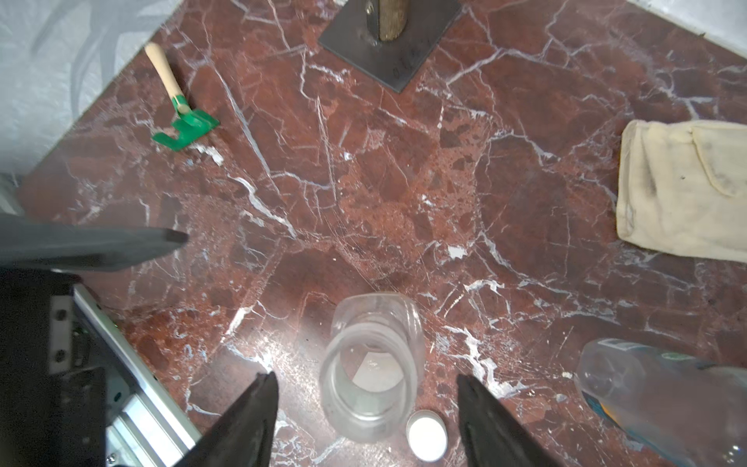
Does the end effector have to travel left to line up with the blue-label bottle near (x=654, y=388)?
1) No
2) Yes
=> 1
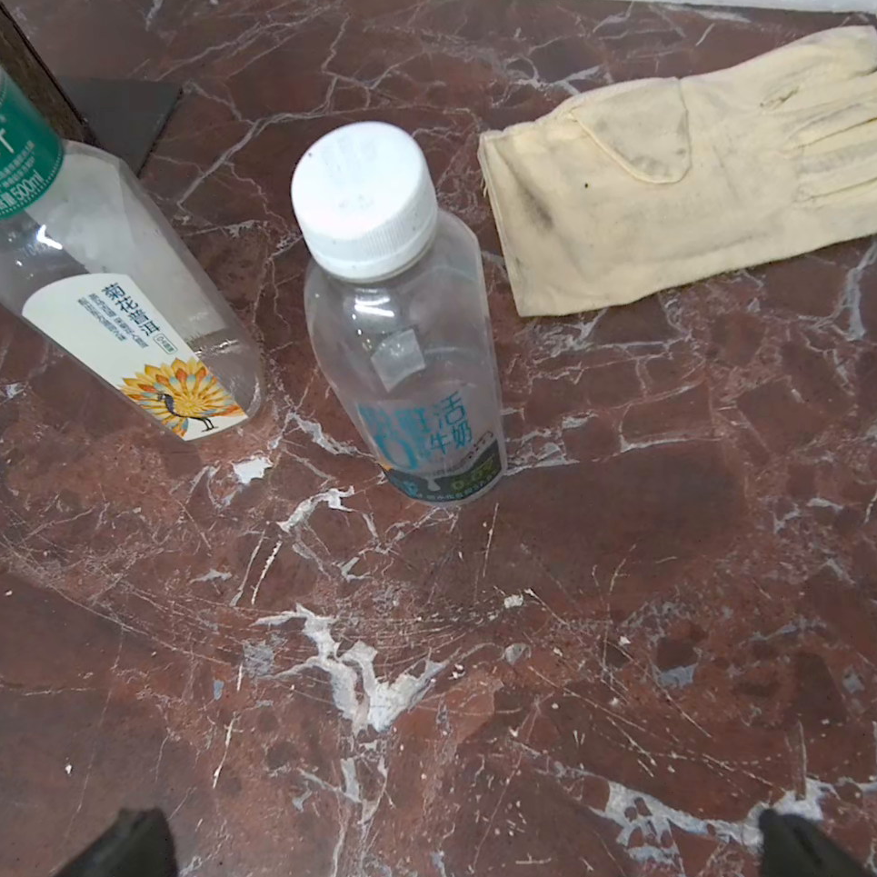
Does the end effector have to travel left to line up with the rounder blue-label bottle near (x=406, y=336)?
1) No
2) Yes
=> 2
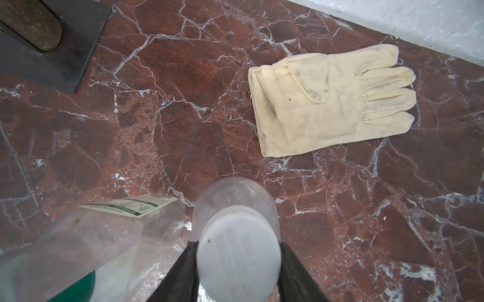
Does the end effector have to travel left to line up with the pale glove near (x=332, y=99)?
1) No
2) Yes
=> 1
